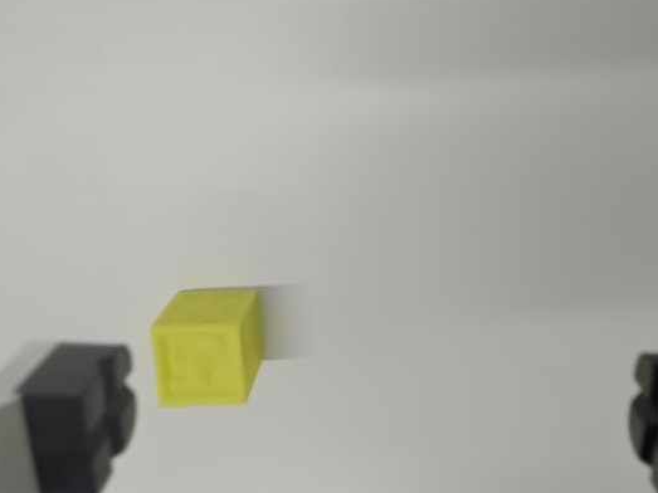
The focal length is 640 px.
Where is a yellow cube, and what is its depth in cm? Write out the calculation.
Position in the image: (206, 347)
Opposite edges: (204, 290), (209, 403)
Size in the image = √((209 − 204)² + (403 − 290)²) = 113 px
Physical size ≈ 7.4 cm
Depth = focal length × physical size / size in the image = 640 × 7.4 / 113 = 41.9 cm
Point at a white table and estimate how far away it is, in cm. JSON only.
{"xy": [479, 145], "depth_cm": 41.2}
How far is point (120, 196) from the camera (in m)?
0.42
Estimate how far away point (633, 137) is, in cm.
41.0
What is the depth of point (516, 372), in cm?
44.8
